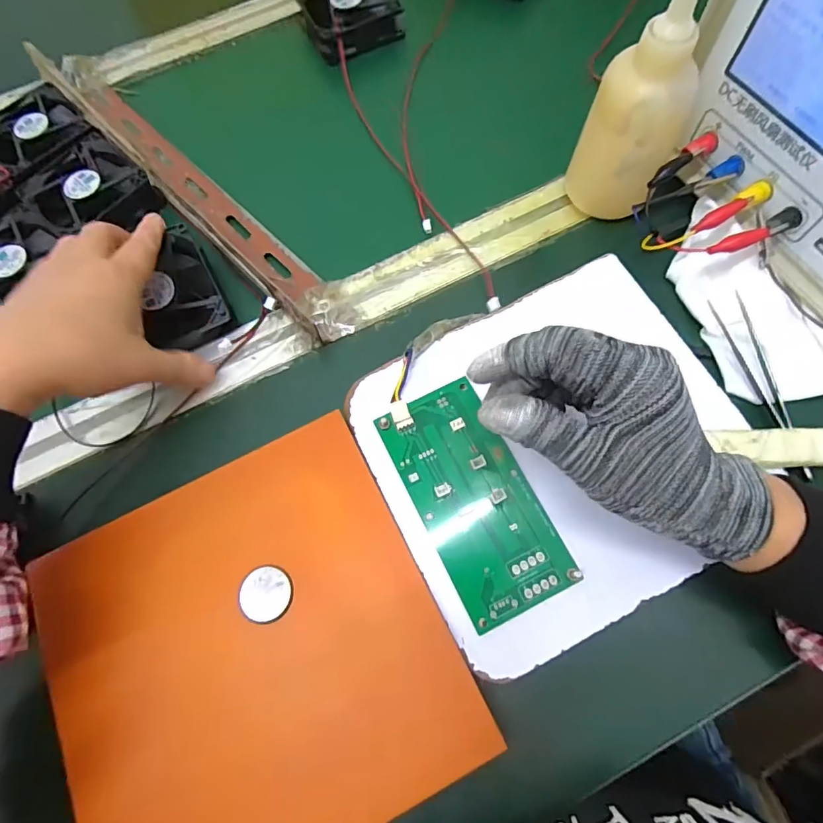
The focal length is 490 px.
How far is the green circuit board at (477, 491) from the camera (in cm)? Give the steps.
Edge pixels: (417, 399), (532, 607)
True span across the view ≈ 13.8 cm
Span in the image = sqrt((532 - 417)^2 + (607 - 399)^2) = 238 px
Distance = focal length * true span / span in the image = 490 * 13.8 / 238 = 28.4 cm
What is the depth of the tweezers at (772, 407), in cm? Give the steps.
Edge pixels: (708, 300), (811, 480)
True span across the view ≈ 12.8 cm
Span in the image = sqrt((811 - 708)^2 + (480 - 300)^2) = 207 px
Distance = focal length * true span / span in the image = 490 * 12.8 / 207 = 30.3 cm
